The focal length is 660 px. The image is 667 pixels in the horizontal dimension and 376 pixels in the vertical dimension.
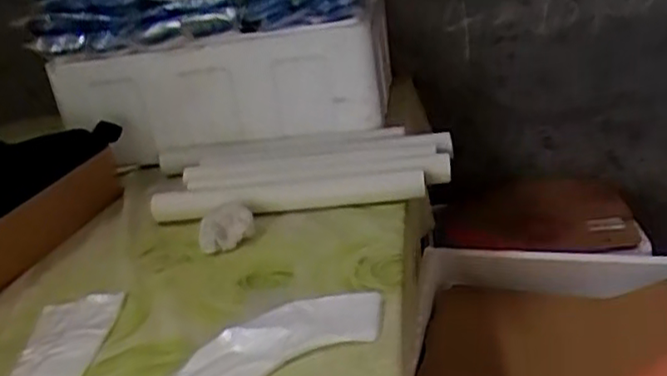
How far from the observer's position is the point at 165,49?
894mm

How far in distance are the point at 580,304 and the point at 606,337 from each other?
57 mm

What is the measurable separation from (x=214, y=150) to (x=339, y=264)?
0.287m

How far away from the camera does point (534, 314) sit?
3.045ft

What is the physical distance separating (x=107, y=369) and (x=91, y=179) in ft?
1.198

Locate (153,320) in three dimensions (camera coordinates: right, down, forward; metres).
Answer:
(-0.182, 0.134, 0.665)

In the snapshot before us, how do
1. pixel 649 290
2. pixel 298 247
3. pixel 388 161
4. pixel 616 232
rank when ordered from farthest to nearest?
pixel 616 232 → pixel 649 290 → pixel 388 161 → pixel 298 247

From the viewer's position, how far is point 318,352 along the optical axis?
1.890 feet

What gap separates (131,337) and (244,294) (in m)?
0.118

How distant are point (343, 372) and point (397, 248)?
0.663 ft

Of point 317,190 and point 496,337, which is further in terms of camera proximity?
point 496,337

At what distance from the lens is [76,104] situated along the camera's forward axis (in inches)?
37.37

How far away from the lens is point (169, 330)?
2.127 feet

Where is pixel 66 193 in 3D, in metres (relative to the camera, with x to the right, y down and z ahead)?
(-0.349, 0.007, 0.860)

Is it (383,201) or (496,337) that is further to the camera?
(496,337)

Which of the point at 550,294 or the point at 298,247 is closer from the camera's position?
the point at 298,247

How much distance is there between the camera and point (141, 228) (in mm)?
815

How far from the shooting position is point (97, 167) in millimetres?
890

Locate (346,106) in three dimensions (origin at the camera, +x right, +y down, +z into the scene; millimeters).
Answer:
(17, -109, 886)

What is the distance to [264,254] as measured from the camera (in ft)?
2.420

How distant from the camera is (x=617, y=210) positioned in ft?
4.128

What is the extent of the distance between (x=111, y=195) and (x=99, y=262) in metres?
0.189

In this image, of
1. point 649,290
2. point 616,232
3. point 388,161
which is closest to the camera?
point 388,161
